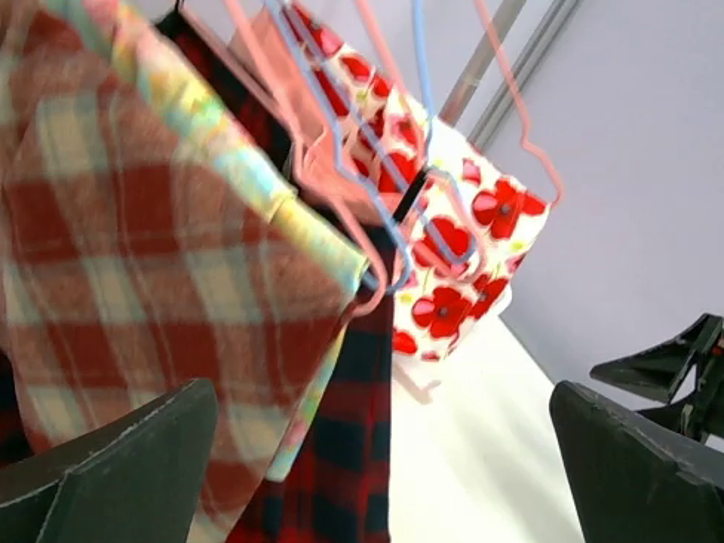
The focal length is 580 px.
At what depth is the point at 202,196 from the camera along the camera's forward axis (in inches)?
12.74

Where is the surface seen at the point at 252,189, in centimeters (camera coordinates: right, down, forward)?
(-5.7, -4.3, 31.2)

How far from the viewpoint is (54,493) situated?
7.7cm

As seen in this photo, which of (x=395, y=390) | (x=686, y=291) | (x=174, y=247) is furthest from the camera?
(x=686, y=291)

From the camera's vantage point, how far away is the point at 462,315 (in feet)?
2.016

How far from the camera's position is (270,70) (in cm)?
53.0

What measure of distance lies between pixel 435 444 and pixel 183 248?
45.8 cm

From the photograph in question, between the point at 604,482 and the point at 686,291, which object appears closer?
the point at 604,482

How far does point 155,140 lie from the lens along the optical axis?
33.5 centimetres

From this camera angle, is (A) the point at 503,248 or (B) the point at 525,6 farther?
(B) the point at 525,6

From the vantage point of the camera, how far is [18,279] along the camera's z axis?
405 mm

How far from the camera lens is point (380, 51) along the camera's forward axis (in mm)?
848

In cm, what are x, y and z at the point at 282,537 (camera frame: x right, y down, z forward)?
(-6.7, 22.4, 47.6)

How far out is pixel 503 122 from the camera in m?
1.060

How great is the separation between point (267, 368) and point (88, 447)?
24.2 cm

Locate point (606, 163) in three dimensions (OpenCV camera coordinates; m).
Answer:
(0.394, -0.173, 0.922)

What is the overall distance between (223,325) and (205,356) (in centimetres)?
2.8

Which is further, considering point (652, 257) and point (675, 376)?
point (652, 257)

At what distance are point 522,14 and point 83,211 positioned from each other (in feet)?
2.646

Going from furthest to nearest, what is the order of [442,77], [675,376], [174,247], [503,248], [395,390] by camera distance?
1. [442,77]
2. [395,390]
3. [503,248]
4. [675,376]
5. [174,247]

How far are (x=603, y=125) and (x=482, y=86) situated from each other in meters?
0.220

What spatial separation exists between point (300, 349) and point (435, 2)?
2.255ft

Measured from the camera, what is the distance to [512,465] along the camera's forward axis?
0.720 metres
